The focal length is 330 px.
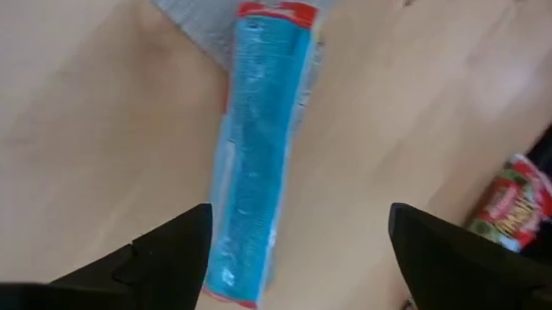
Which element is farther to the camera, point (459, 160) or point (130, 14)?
point (459, 160)

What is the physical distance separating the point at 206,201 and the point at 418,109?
12.9 cm

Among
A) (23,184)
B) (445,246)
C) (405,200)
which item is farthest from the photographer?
(405,200)

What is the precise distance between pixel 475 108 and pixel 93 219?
223mm

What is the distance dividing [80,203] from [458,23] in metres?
0.21

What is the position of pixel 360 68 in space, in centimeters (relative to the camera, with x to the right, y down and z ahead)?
(4.2, -4.3, 16.9)

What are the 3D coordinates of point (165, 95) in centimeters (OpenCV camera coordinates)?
(-4.6, -2.5, 13.6)

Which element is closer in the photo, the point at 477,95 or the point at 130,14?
the point at 130,14

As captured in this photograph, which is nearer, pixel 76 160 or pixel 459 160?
pixel 76 160

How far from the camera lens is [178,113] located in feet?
0.46

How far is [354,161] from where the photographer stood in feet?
0.59

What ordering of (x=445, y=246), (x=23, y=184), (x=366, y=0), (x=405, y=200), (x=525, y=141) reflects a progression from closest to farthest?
(x=445, y=246) → (x=23, y=184) → (x=366, y=0) → (x=405, y=200) → (x=525, y=141)

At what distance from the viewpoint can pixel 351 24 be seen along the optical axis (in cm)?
16.1

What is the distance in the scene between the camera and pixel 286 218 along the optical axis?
0.17m

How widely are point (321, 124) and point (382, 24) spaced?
5.8 cm

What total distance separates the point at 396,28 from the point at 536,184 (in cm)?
13.9

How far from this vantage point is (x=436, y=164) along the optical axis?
0.21 m

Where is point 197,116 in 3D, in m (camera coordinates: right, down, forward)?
(-0.034, -0.017, 0.143)

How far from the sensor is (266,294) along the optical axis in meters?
0.18

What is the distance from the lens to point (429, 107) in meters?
0.20

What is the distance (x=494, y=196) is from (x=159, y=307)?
0.22 metres

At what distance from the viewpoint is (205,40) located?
0.450ft

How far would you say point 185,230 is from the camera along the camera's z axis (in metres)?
0.08
